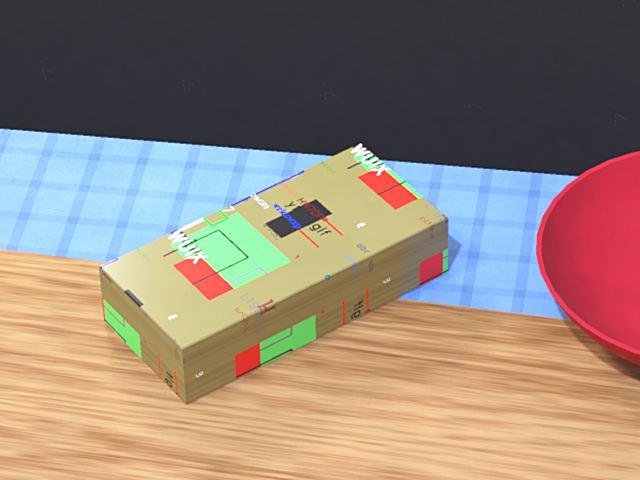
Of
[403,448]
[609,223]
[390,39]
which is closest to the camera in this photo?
[403,448]

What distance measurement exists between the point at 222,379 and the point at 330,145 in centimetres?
41.1

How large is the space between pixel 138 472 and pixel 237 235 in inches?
6.25

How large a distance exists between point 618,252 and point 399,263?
131 millimetres

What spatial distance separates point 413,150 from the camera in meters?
1.858

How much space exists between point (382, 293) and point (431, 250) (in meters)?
0.038

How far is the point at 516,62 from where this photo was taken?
1795 mm

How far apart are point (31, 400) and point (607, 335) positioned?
323 mm

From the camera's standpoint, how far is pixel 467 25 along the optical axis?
70.11 inches

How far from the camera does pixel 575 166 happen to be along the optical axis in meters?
1.845

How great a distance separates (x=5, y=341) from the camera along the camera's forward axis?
4.995 feet

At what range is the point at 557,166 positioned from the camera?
184.8 centimetres

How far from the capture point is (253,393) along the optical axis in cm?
148.6

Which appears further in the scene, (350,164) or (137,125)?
(137,125)

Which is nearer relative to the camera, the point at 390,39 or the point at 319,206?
the point at 319,206

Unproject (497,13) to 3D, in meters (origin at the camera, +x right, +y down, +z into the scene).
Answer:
(0.117, -0.150, 1.771)

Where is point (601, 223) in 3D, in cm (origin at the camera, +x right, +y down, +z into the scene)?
(16.3, -1.0, 155.3)

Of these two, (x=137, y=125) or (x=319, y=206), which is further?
(x=137, y=125)

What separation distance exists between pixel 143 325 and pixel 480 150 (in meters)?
0.434

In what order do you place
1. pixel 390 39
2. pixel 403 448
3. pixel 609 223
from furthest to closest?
pixel 390 39 → pixel 609 223 → pixel 403 448

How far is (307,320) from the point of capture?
4.934ft

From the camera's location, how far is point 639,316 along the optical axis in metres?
1.521

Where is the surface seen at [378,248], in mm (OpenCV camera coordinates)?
(33, 5, 1511)
